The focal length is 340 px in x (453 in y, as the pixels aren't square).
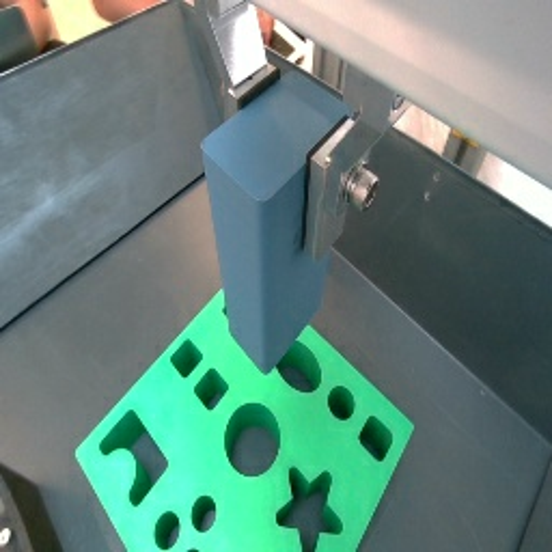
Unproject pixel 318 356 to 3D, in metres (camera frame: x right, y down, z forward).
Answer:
(0.051, 0.065, 0.357)

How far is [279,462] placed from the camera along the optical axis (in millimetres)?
307

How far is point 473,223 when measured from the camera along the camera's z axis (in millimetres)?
348

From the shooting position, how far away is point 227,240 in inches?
5.24

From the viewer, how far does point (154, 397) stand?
1.104 ft

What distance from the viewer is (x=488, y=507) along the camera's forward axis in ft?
1.094

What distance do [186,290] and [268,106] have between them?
35.9cm

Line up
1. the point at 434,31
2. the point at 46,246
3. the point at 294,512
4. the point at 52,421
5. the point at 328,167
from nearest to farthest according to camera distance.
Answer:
the point at 434,31 → the point at 328,167 → the point at 294,512 → the point at 52,421 → the point at 46,246

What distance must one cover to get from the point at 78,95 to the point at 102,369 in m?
0.297

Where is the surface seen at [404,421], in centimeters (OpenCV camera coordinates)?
(13.0, 10.6, 32.4)

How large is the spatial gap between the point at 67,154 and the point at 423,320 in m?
0.511

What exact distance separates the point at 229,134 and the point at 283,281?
5.0cm

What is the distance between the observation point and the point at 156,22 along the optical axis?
53.9cm

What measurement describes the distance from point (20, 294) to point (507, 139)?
0.530 m

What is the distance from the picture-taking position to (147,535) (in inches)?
11.03

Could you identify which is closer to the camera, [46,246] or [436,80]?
[436,80]

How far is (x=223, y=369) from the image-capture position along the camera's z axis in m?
0.350

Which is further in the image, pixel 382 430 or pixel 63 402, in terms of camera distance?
pixel 63 402

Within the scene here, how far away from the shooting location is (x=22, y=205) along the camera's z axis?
44.0 centimetres

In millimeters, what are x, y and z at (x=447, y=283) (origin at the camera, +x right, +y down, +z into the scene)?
(206, 7, 389)

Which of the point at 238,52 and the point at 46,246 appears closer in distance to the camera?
the point at 238,52

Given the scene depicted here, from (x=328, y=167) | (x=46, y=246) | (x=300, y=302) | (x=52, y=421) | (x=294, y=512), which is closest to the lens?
(x=328, y=167)

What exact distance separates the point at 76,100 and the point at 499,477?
63.3 centimetres
